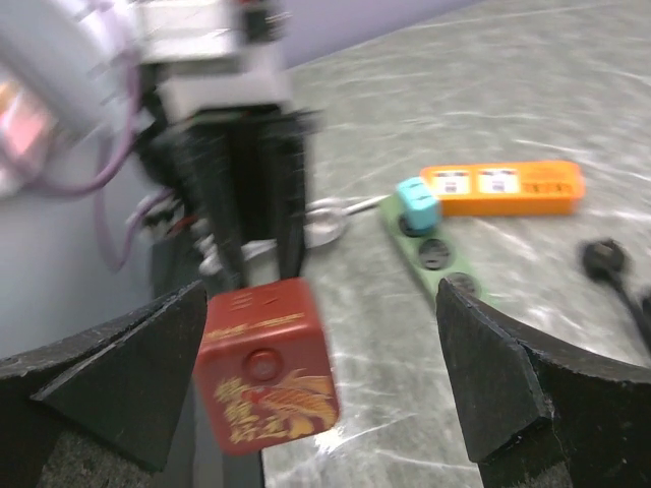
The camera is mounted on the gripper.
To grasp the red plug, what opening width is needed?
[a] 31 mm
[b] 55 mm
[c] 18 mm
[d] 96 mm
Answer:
b
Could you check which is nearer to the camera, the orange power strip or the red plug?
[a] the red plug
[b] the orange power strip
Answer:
a
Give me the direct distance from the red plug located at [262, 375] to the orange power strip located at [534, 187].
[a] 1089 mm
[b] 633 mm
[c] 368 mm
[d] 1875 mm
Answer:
c
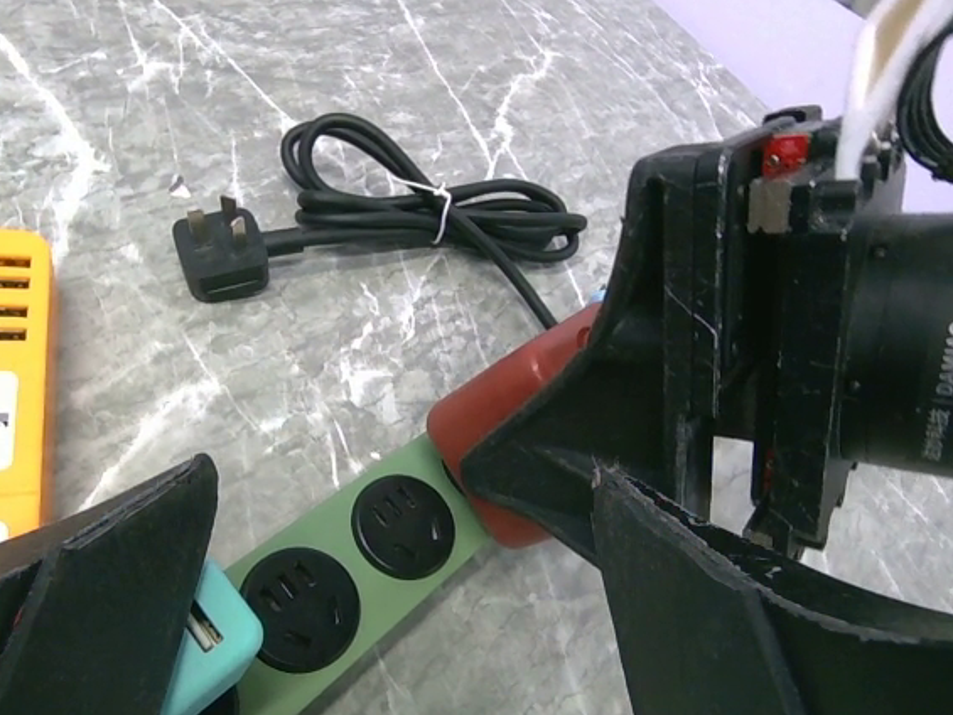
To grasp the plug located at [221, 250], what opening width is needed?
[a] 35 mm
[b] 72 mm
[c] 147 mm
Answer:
a
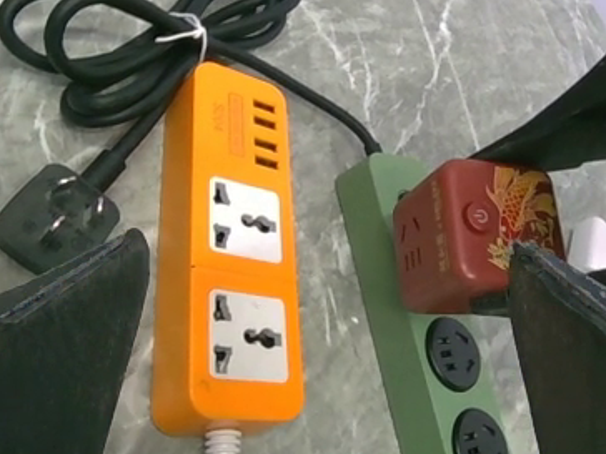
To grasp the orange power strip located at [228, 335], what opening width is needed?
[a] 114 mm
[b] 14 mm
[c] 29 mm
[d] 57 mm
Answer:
d
